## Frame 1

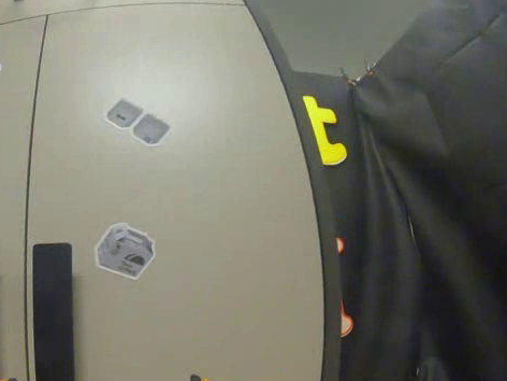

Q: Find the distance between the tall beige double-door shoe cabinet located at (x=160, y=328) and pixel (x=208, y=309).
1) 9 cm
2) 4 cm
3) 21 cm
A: 2
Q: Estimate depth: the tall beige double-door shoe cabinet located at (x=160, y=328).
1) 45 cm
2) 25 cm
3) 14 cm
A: 2
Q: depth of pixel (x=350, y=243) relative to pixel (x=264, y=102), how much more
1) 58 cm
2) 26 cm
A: 1
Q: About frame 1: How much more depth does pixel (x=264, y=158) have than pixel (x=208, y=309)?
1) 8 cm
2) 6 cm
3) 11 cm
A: 2
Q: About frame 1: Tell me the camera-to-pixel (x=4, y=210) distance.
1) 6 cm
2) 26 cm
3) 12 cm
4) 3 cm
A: 2
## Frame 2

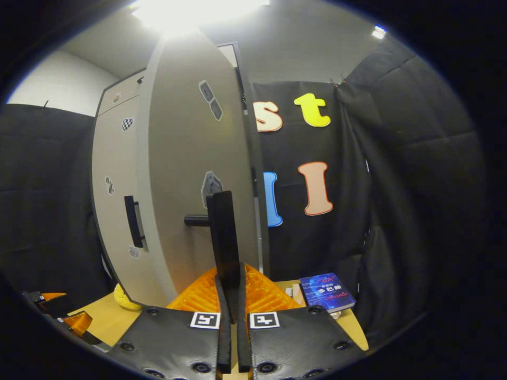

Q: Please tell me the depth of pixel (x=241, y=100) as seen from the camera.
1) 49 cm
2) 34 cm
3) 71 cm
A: 2
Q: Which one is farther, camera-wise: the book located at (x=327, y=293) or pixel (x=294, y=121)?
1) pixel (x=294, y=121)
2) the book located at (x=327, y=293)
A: 1
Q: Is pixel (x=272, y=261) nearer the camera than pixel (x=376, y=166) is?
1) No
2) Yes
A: 1
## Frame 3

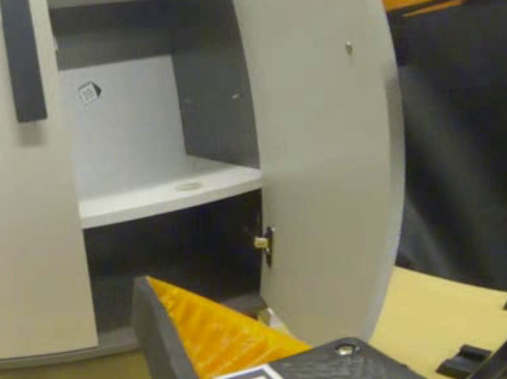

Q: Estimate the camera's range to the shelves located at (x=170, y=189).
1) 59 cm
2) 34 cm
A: 1
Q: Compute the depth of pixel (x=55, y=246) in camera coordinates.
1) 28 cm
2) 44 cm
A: 2
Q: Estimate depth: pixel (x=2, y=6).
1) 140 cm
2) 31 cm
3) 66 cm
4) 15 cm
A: 2
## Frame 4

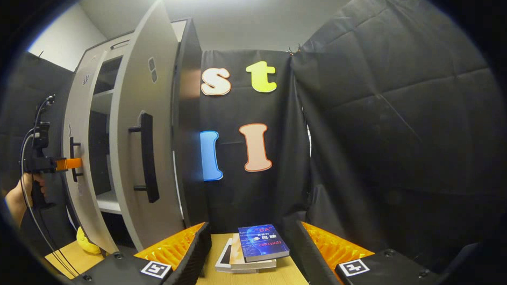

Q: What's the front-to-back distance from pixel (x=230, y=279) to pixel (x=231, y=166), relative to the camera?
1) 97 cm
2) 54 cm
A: 2
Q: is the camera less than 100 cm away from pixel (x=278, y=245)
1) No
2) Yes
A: 2
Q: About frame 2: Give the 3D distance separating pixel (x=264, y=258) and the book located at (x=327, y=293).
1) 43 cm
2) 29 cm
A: 1
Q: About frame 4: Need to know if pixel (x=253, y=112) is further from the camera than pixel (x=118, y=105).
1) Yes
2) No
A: 1
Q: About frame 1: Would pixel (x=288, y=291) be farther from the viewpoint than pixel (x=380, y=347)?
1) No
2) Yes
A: 1
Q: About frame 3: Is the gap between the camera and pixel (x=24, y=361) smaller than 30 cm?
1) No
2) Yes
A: 1
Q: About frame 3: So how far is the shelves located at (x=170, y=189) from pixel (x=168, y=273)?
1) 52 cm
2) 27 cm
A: 2
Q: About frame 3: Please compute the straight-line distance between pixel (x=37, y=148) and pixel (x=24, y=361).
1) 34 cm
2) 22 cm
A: 1
